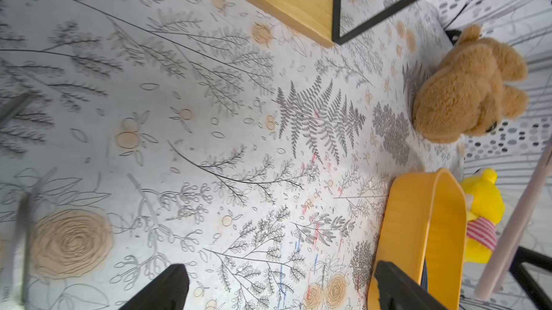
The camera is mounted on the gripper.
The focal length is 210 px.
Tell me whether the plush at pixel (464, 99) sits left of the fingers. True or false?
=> false
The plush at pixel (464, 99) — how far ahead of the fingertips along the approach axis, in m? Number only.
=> 0.254
